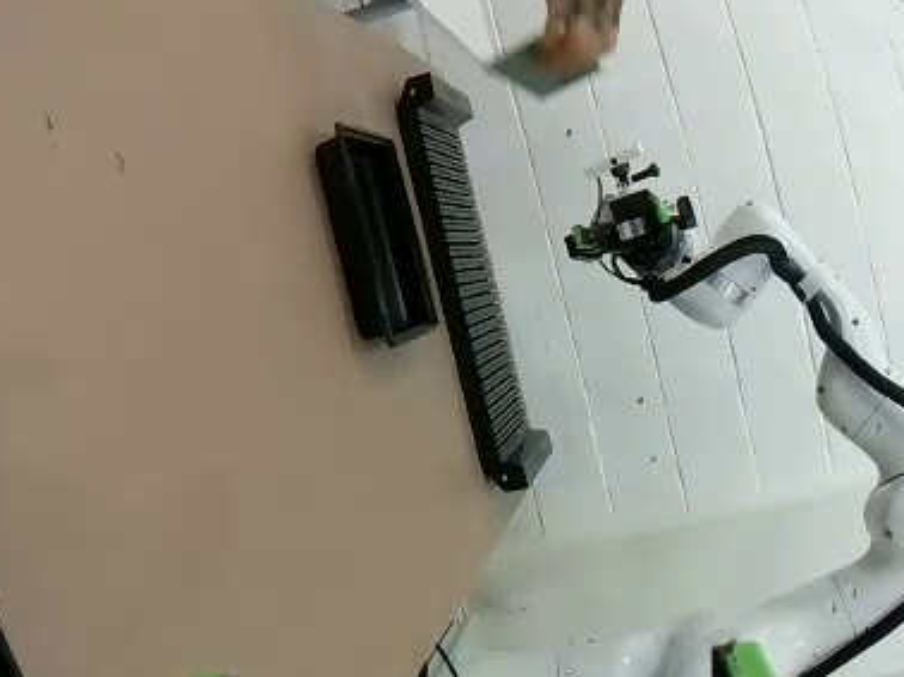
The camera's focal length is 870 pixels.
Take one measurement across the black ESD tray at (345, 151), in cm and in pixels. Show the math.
True size: about 19.1 cm
Edges: (350, 127), (401, 341)
Size in the image = sqrt((401 - 350)^2 + (341 - 127)^2) = 220 px
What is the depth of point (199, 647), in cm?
41.1
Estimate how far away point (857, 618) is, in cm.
96.0
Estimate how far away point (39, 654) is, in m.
0.304
